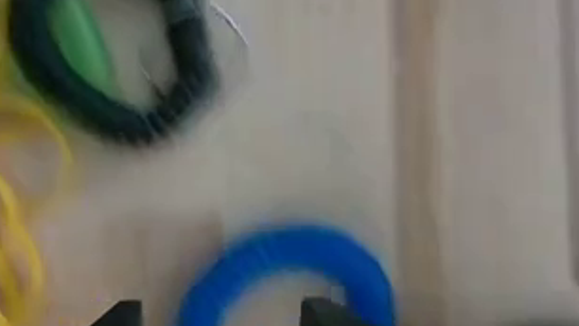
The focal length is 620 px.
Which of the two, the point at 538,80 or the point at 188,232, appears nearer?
the point at 188,232

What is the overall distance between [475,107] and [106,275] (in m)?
0.109

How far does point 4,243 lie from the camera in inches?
5.71

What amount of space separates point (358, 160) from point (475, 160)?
3.2 cm

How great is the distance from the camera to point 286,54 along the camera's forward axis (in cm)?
17.2

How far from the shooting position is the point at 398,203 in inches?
6.83

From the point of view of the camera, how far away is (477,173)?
0.178 m

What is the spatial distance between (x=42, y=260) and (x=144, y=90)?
5.2cm

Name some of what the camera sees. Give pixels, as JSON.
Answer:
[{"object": "black coiled ring", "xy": [120, 31]}]

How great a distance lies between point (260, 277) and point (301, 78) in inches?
2.15

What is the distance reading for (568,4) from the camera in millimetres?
188

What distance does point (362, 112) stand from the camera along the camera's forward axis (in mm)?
174

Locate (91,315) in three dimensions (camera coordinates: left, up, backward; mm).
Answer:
(52, -40, -154)

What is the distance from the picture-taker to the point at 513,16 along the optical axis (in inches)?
7.29

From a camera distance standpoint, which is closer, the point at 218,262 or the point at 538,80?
the point at 218,262

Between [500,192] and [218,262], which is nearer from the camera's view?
[218,262]

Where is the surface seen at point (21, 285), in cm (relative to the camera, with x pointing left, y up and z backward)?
(6.7, -3.0, -14.5)

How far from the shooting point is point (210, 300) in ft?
0.501
